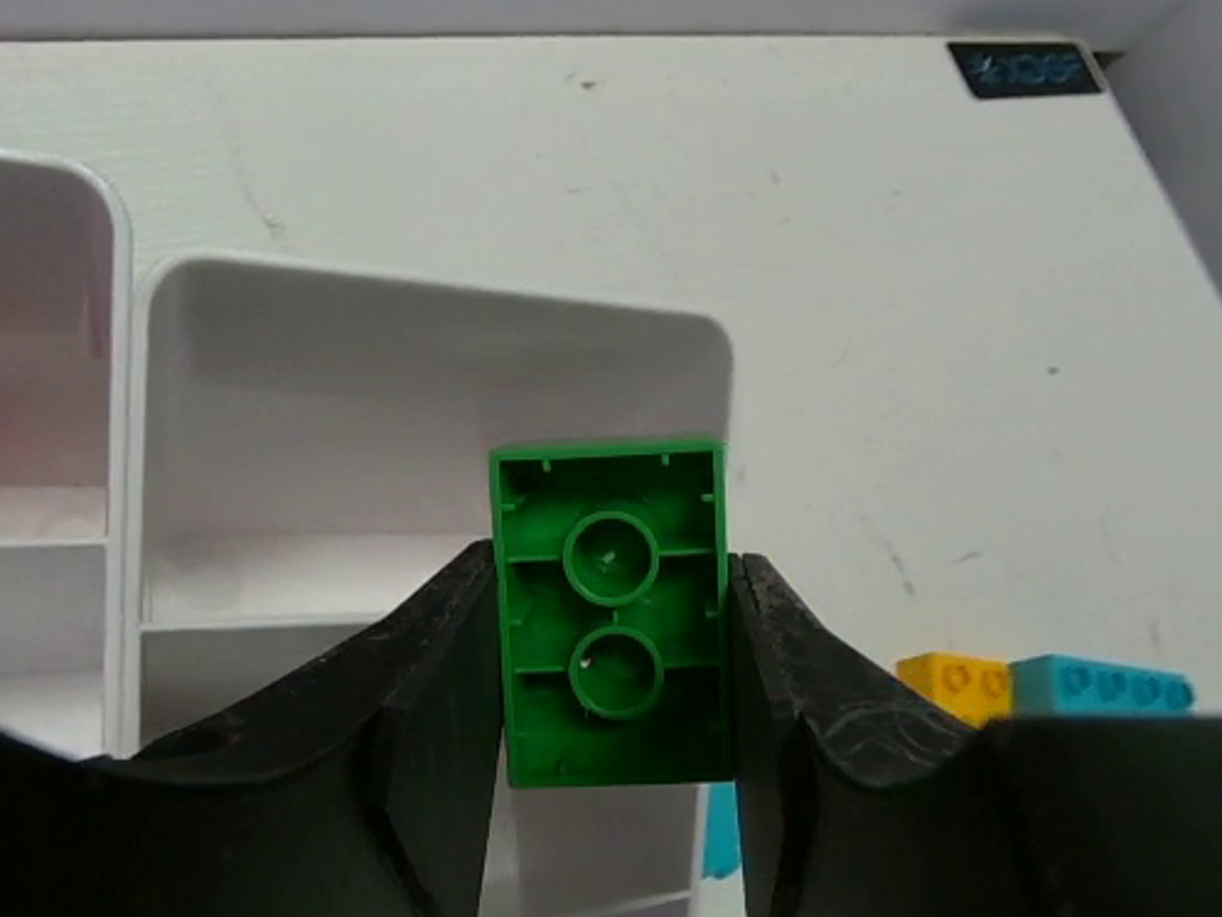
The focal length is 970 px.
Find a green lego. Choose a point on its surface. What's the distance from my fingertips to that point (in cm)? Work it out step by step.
Where the fingertips would meet: at (620, 572), depth ≈ 14.9 cm
Green lego: at (611, 551), depth ≈ 13.6 cm
Ahead = object depth - fingertip depth = 13.6 - 14.9 = -1.3 cm
Right of the fingertips ≈ -0.1 cm
Down from the fingertips ≈ -0.4 cm
Distance = √(ahead² + right² + down²) = √((-1.3)² + (-0.1)² + (-0.4)²) = 1.4 cm
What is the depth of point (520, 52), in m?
0.347
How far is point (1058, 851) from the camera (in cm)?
3.4
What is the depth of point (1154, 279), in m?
0.474
